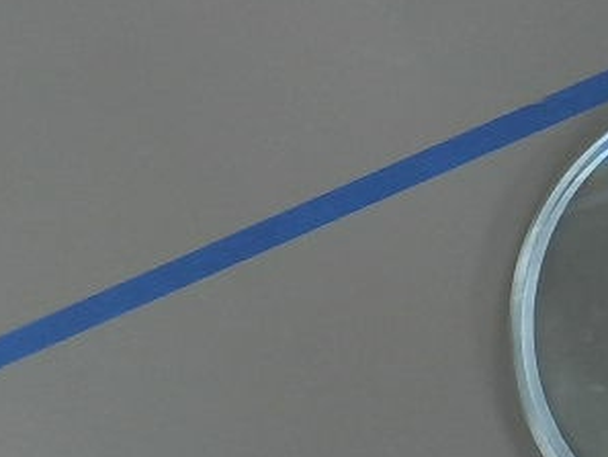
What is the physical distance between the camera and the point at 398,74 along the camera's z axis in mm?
349

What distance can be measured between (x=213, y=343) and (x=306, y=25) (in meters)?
0.12

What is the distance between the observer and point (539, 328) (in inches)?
13.96

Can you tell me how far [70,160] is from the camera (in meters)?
0.34

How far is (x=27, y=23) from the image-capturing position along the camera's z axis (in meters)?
0.34

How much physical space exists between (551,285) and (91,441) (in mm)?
178

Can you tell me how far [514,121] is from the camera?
0.35 meters

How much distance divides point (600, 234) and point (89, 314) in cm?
19.1

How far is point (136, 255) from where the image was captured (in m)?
0.35

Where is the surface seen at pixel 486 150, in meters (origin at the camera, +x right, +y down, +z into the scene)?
(0.066, -0.029, 0.351)

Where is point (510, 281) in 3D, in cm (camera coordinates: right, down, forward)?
(7.5, 1.9, 35.4)

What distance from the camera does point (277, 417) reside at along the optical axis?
35.0 cm

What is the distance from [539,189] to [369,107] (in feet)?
0.23

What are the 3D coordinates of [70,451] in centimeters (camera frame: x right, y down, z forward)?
(-8.6, 8.2, 34.8)

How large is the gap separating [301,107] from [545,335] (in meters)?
0.12

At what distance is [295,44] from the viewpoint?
1.138 ft

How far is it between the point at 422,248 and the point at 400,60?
0.228 ft

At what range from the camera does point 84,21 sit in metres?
0.34
